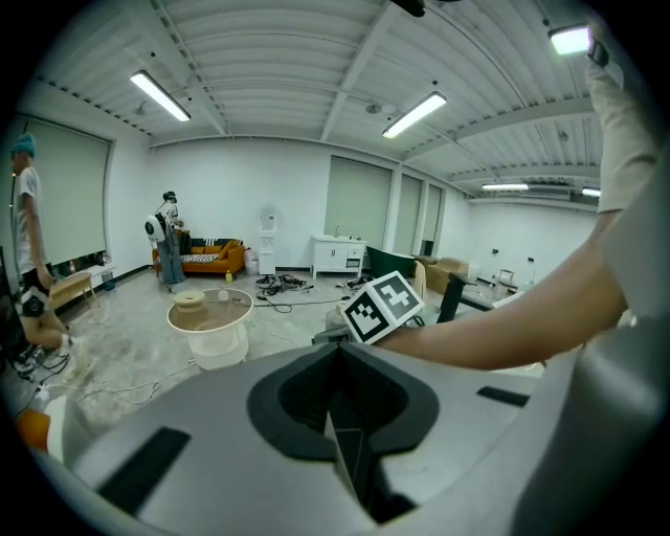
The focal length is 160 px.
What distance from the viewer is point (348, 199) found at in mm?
2918

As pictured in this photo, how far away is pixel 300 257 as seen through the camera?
9.623 feet

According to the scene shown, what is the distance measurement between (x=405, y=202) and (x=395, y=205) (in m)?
0.402

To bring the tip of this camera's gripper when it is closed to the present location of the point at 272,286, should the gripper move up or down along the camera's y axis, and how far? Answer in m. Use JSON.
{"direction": "down", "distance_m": 0.217}

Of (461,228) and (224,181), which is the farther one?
(461,228)

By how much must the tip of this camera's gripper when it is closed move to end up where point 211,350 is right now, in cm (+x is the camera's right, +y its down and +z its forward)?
(-72.3, 43.5, 60.8)

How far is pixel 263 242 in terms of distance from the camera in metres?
2.455

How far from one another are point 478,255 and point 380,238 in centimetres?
308.3

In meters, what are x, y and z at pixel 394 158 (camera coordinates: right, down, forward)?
(1.154, -2.111, 2.632)

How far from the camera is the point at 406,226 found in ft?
11.281

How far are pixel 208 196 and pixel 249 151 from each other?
1056mm

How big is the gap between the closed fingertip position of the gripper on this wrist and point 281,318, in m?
1.559

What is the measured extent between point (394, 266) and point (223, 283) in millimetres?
2881

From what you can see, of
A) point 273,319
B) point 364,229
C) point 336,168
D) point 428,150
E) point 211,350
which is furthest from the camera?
point 364,229

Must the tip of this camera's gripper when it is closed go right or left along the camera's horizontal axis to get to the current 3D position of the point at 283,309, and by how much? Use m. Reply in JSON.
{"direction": "left", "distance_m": 0.582}

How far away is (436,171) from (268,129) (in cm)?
355.8

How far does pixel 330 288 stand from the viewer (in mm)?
2391

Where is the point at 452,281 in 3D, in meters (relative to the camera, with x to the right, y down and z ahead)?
(0.318, 0.040, 0.369)

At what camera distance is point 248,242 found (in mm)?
2615

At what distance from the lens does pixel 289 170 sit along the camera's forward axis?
8.066ft

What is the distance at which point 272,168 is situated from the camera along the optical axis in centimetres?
237.6

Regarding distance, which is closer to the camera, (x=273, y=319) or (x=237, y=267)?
(x=273, y=319)

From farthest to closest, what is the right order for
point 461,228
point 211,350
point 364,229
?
1. point 461,228
2. point 364,229
3. point 211,350

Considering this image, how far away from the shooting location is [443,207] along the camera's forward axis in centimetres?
346.6

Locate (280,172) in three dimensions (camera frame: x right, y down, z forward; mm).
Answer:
(-954, -1641, 2429)

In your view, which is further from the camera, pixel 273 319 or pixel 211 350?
pixel 273 319

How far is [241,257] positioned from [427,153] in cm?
366.1
